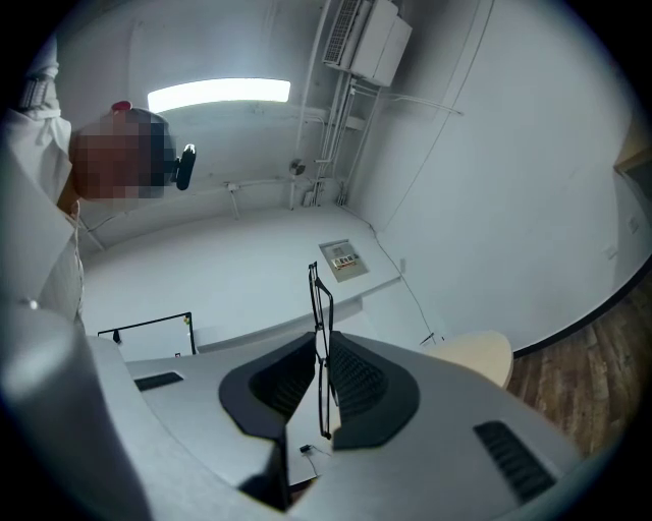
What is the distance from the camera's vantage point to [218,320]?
109.2 cm

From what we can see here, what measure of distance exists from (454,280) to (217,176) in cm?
295.7

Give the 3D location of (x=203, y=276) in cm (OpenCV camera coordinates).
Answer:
(-122.0, 19.0, 128.8)

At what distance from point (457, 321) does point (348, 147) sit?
2.70 m

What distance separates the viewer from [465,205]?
1.08 meters

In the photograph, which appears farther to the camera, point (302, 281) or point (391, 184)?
point (391, 184)

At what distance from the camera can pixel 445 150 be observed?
1070mm

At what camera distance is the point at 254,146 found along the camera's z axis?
1.50m

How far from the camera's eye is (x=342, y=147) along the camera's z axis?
2.00 meters

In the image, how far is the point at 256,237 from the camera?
173.2 cm

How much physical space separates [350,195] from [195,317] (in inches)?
103.40

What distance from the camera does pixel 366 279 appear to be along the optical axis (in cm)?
170.0

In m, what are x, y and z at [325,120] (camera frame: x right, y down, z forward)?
(-0.009, -1.696, 1.539)

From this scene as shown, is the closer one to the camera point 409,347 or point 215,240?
point 409,347

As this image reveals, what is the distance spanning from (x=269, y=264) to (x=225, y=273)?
454 mm

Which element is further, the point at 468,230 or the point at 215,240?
the point at 215,240

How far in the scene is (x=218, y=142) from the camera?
1.28 m

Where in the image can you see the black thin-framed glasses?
(322, 335)
